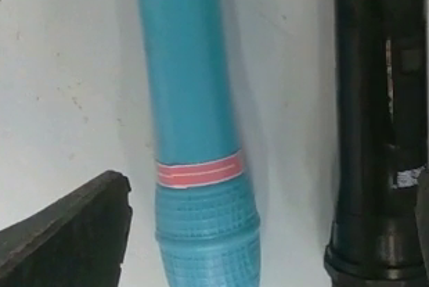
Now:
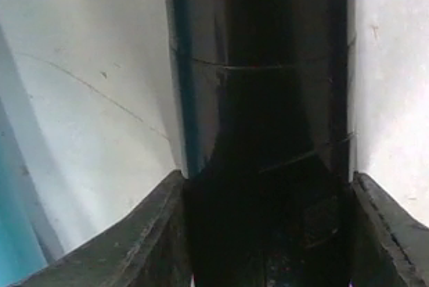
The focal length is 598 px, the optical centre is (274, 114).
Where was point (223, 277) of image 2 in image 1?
[350, 109]
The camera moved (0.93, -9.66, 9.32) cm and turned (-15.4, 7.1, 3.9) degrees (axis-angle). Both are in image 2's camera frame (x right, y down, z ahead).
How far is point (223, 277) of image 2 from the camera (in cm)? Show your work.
Same point in image 1: (350, 109)
Lens distortion: small
With the camera's turn undone = (350, 109) rotated by (15.4, -7.1, -3.9) degrees = (270, -58)
Disparity in y = -58 − 277 = -335 px
Pixels from centre = -58 − 114 = -172 px
Depth = (focal length × move down − pixels from centre × move ahead) ÷ disparity = (598 × (-9.66) − (-172) × 9.32) ÷ (-335) = (-5776.68 − (-1603.04)) ÷ (-335) = -4173.64 ÷ (-335) = 12.5 cm
